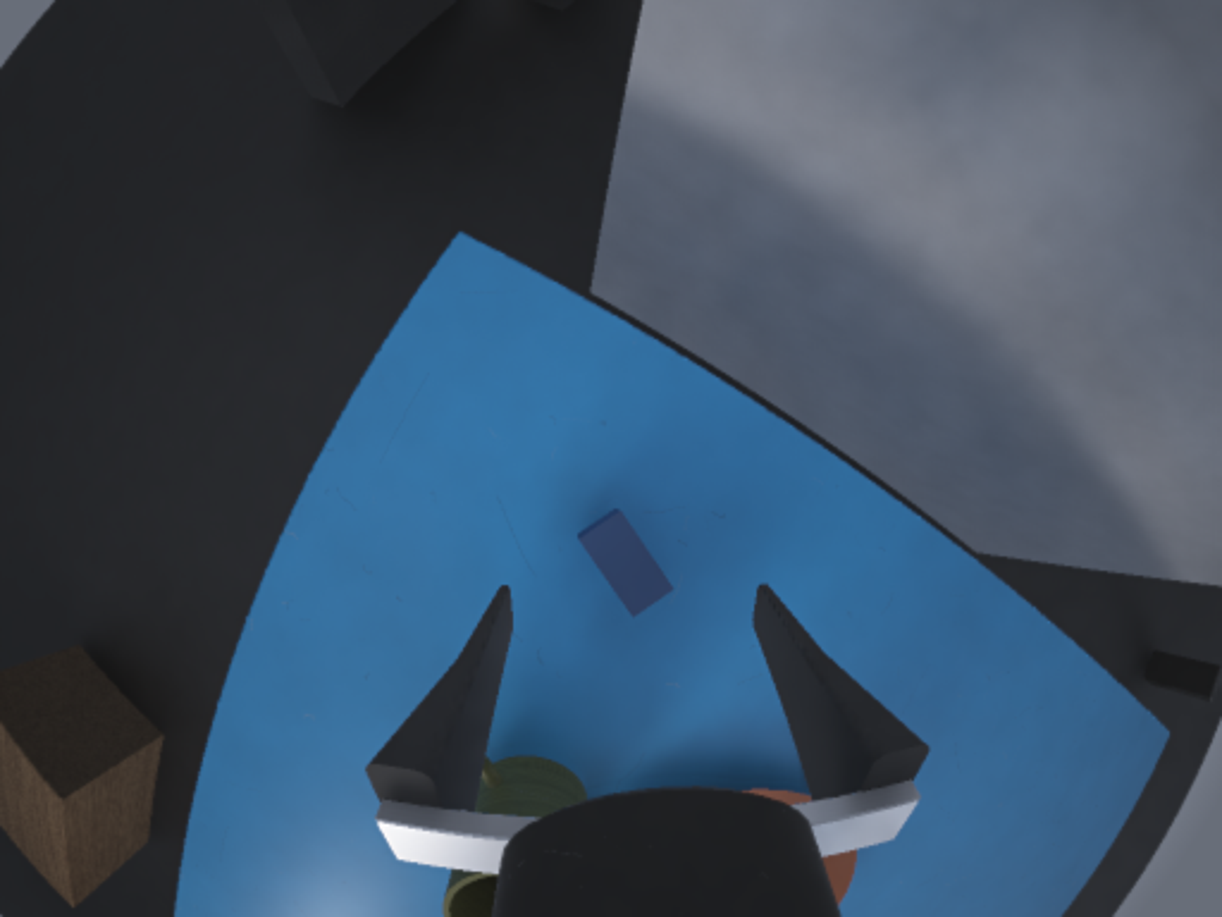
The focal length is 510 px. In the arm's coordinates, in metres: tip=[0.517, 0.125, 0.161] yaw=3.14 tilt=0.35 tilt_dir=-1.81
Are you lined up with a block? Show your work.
Block: at (624, 562)
Where the gripper would land: (610, 566)
Gap right in the image ≈ 0.006 m
Gap up in the image ≈ 0.002 m
Image right, in the arm's axes = (cos(yaw), sin(yaw)) = (cos(3.14), sin(3.14)) = (-1.000, 0.002)
Image up, in the arm's axes = (-sin(yaw), cos(yaw)) = (-0.002, -1.000)
Move = gap right × image right + gap up × image up = 0.006 × (-1.000, 0.002) + 0.002 × (-0.002, -1.000) = (-0.006, -0.002) m
New position = tip + move = (0.517, 0.125) + (-0.006, -0.002) = (0.511, 0.123) m
Distance to move = √((-0.006)² + (-0.002)²) = 0.006 m
Lined up (within 0.02 m)? 0.006 < 0.02, so yes
